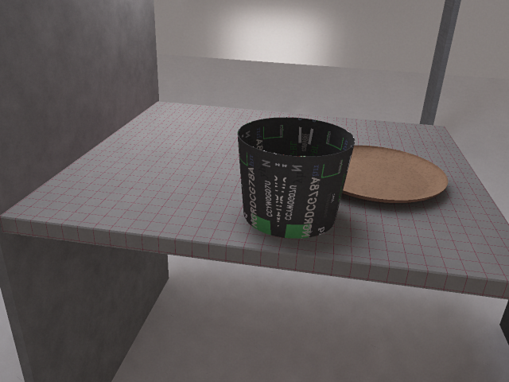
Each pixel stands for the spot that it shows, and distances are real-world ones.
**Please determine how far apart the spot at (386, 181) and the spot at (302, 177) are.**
30 cm.

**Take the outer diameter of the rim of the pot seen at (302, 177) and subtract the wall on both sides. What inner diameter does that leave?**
17 cm.

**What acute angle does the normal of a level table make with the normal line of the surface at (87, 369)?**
90 degrees.

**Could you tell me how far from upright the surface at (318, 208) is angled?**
6 degrees.

